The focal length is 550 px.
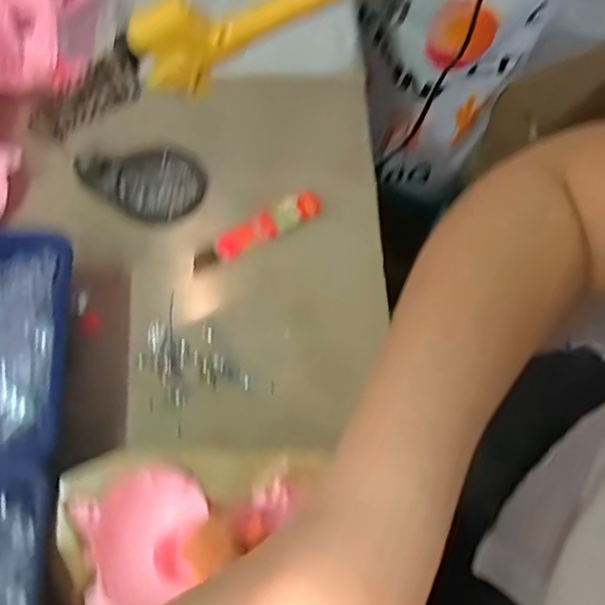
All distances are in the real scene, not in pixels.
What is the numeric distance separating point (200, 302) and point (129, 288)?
5.3 centimetres

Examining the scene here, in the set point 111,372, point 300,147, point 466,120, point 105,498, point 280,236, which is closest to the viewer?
point 105,498

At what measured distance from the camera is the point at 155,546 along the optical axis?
0.885 feet

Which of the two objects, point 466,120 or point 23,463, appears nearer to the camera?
point 23,463

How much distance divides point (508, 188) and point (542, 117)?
0.69 meters

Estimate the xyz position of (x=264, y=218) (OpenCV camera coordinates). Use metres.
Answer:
(-0.029, -0.060, 0.405)

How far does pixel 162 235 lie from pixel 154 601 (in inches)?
9.69

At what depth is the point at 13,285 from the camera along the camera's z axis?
322 mm

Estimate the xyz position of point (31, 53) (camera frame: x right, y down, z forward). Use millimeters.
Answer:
(-213, -195, 437)

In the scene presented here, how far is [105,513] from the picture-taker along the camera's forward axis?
0.879ft

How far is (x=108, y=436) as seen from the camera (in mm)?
324

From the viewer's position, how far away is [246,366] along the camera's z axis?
1.170ft

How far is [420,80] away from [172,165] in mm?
422

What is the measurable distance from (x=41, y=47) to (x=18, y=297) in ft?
0.77

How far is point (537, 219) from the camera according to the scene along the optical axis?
258mm

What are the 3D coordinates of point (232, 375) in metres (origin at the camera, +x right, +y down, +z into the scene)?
(-0.046, 0.048, 0.354)

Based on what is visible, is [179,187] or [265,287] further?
[179,187]

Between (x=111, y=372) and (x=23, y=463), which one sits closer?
(x=23, y=463)

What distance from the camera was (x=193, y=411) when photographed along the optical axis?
0.34 metres

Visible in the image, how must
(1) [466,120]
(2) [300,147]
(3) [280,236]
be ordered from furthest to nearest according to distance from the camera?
(1) [466,120], (2) [300,147], (3) [280,236]

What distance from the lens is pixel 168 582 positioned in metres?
0.27

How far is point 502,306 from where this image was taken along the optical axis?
25.9cm

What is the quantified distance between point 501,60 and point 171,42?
0.60 m
